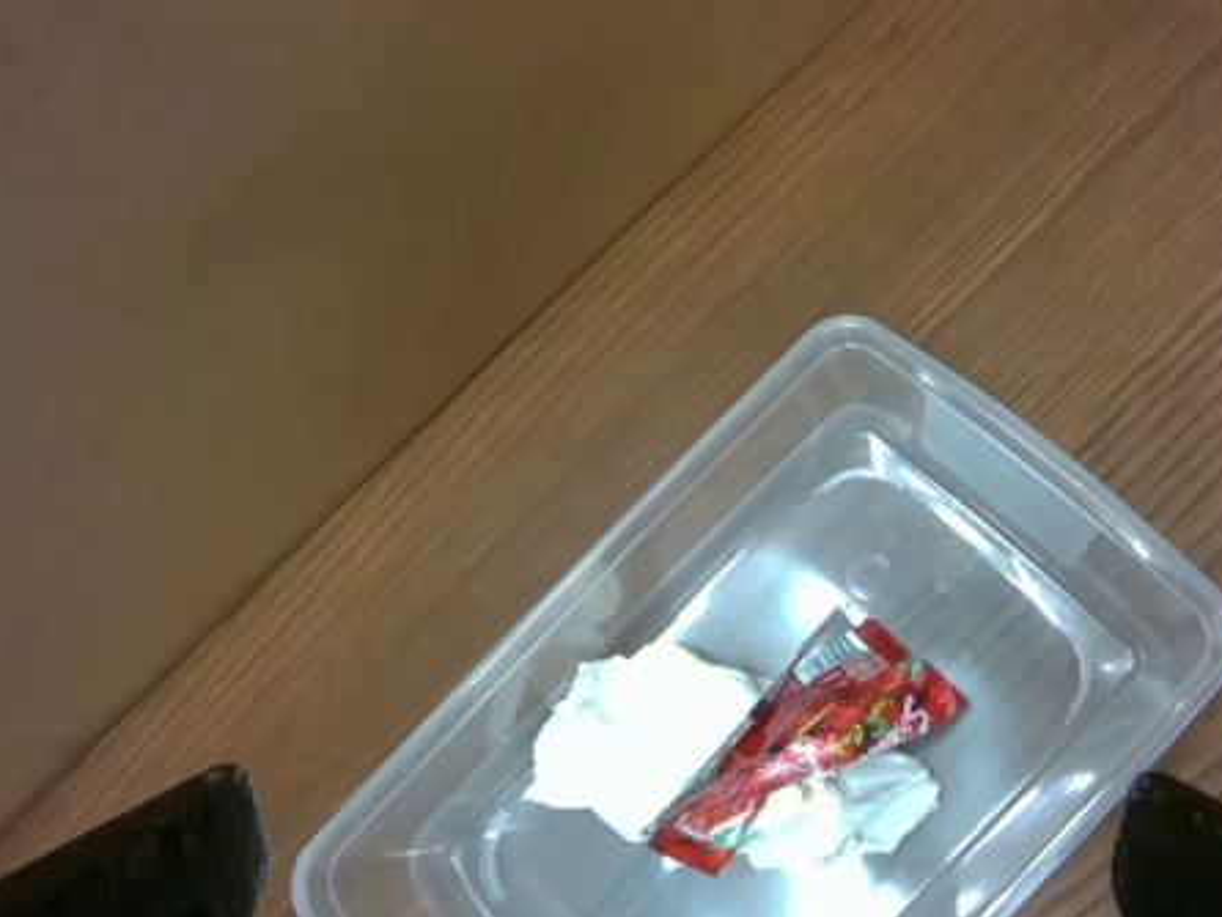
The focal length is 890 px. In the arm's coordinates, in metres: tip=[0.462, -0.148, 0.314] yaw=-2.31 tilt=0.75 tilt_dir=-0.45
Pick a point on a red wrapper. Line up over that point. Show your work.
Red wrapper: at (860, 698)
Where the gripper would land: (867, 769)
Error right in the image ≈ -0.002 m
Error up in the image ≈ 0.028 m
Image right, in the arm's axes = (cos(yaw), sin(yaw)) = (cos(-2.31), sin(-2.31)) = (-0.674, -0.739)
Image up, in the arm's axes = (-sin(yaw), cos(yaw)) = (0.739, -0.674)
Move = error right · image right + error up · image up = -0.002 · (-0.674, -0.739) + 0.028 · (0.739, -0.674) = (0.022, -0.017) m
Target = tip + move = (0.462, -0.148) + (0.022, -0.017) = (0.484, -0.165) m
Length of the move = √(0.022² + (-0.017)²) = 0.028 m
Lined up before the move (within 0.02 m)? 0.028 ≥ 0.02, so no
